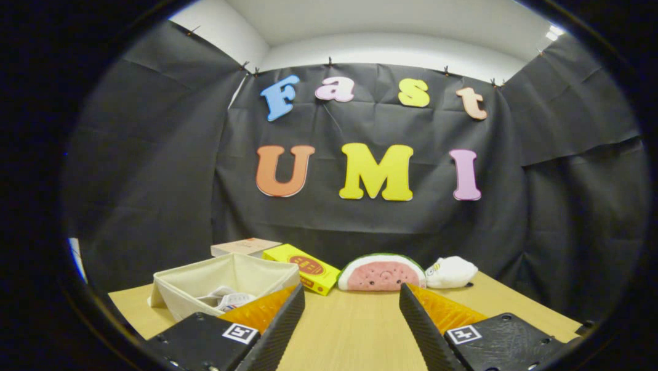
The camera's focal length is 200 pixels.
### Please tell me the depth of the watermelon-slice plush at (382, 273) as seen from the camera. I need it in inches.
21.3 inches

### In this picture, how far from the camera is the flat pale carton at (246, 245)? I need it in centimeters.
70.2 centimeters

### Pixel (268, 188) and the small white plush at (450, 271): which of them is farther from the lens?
Pixel (268, 188)

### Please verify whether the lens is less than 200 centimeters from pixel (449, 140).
Yep

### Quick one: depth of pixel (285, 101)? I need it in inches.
46.6 inches

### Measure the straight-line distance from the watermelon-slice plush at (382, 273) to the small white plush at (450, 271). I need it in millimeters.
232 millimeters

